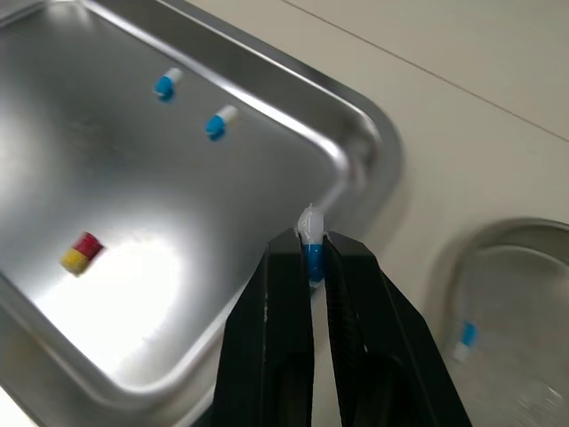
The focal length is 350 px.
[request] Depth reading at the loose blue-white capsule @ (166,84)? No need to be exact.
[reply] 9 inches
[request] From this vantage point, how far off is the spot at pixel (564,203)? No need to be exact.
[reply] 8 inches
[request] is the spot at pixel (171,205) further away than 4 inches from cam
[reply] Yes
